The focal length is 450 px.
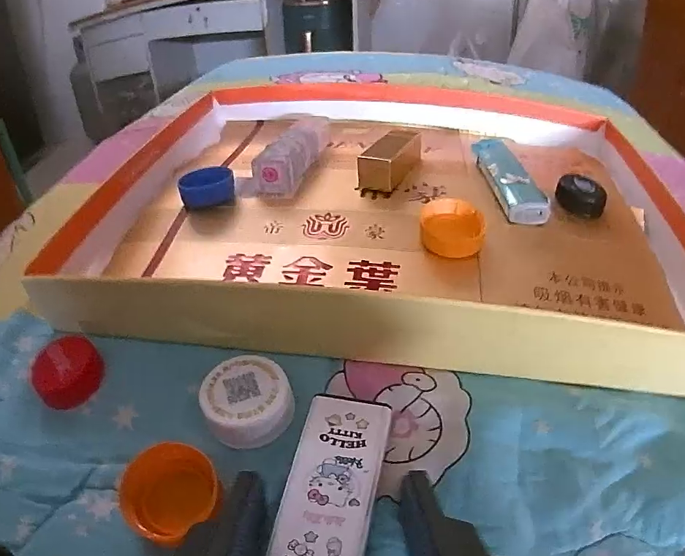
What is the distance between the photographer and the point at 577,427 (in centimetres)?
12.9

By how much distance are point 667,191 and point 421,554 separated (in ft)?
0.751

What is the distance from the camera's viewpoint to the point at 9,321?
18.0cm

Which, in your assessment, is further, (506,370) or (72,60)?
(72,60)

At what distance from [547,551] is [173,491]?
0.109m

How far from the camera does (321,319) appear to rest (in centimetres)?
14.4

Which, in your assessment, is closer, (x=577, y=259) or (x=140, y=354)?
(x=140, y=354)

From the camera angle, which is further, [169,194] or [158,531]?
[169,194]

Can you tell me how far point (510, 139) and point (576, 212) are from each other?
10.7 cm

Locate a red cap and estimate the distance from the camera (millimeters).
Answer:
[66, 370], 143 millimeters

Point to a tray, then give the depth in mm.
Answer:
(381, 334), 144 mm

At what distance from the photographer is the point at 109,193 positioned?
21.5 centimetres

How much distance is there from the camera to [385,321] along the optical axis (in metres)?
0.139

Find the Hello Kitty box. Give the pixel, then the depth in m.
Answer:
(324, 528), 0.101 m

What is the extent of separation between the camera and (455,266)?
19.1 centimetres

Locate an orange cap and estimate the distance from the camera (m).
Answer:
[169,489], 0.112 m

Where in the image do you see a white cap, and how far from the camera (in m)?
[247, 402], 0.131 m

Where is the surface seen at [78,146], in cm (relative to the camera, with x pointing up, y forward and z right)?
(85.4, 227.7, -152.9)

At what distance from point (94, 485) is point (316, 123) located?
0.774 ft

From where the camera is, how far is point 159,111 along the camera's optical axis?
1.338 feet

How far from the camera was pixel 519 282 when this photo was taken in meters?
0.183

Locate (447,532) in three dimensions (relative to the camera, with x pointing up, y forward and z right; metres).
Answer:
(-0.053, 0.083, 0.023)

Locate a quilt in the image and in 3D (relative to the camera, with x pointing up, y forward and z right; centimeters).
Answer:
(599,489), at (-6.1, 11.2, 8.1)
